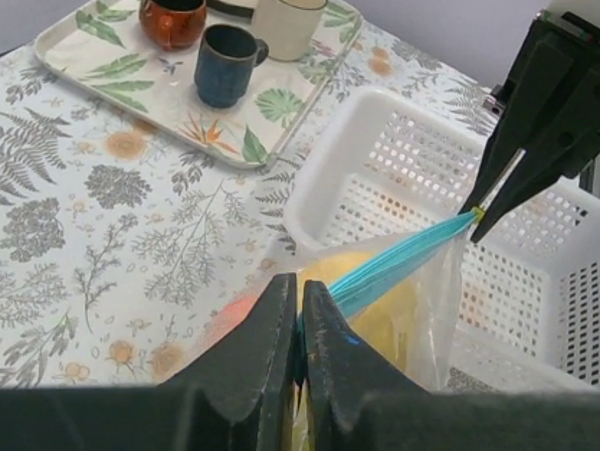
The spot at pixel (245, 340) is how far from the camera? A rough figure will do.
4 in
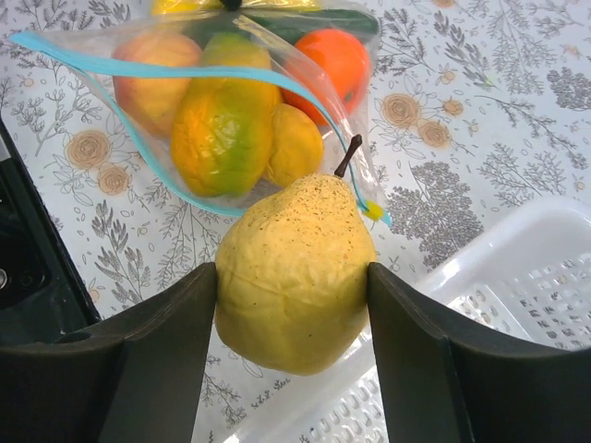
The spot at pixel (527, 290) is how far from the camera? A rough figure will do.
11 in
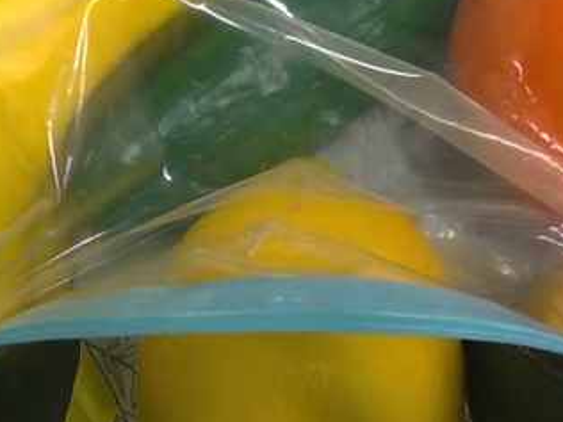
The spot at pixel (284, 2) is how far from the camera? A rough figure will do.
6 in
